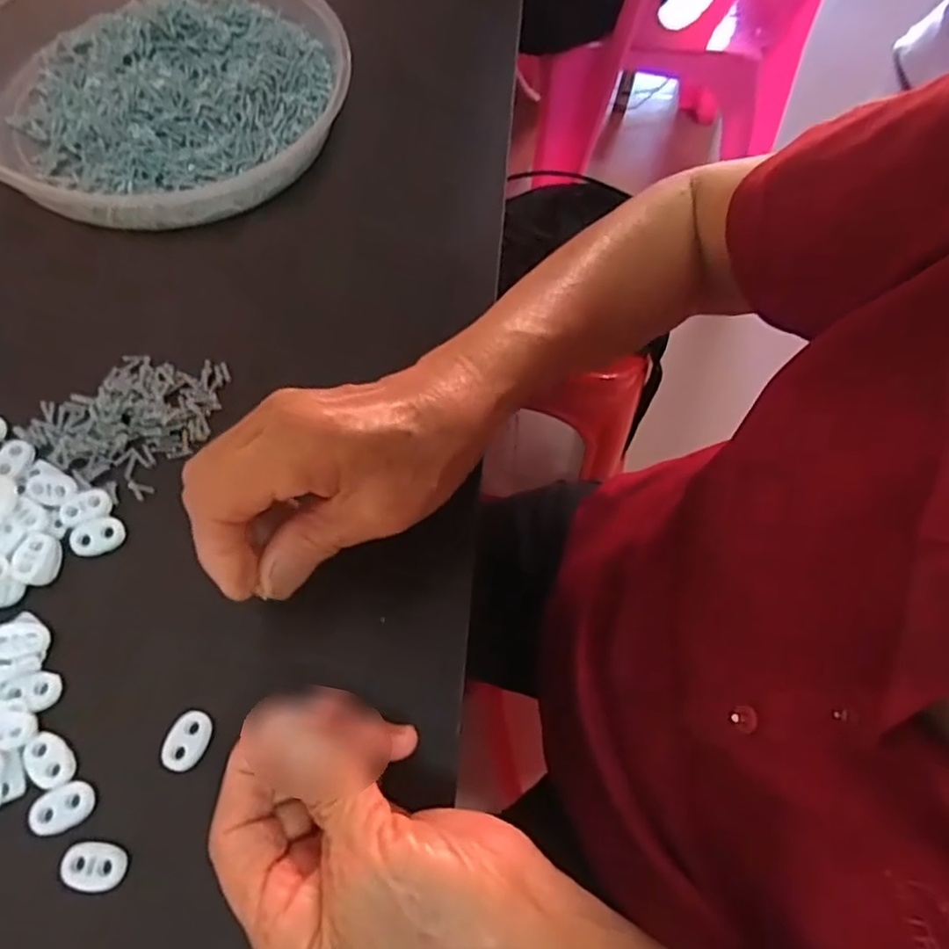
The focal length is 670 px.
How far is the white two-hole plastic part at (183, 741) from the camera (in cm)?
27.4
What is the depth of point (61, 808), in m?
0.257
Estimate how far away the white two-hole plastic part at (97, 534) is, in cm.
30.7
